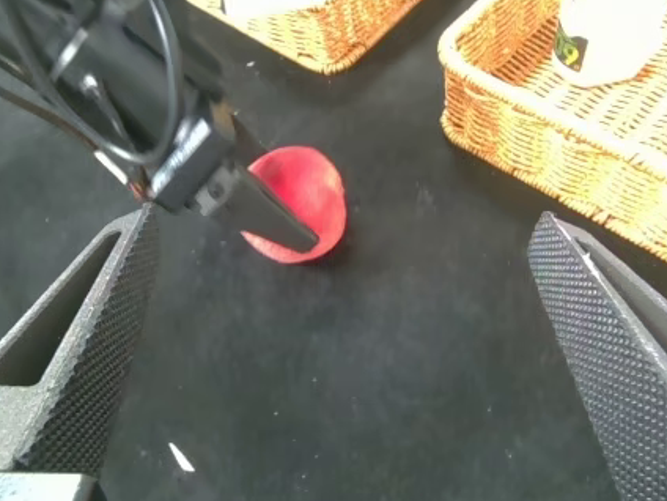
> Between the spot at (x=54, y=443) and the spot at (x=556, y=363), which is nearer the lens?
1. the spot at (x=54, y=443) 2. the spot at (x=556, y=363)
1
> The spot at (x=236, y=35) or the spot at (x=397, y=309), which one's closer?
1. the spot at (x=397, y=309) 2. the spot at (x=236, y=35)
1
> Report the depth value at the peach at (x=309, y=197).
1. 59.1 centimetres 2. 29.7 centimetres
2
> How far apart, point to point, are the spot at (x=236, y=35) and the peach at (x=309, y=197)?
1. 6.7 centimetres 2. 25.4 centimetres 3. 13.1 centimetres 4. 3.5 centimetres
2
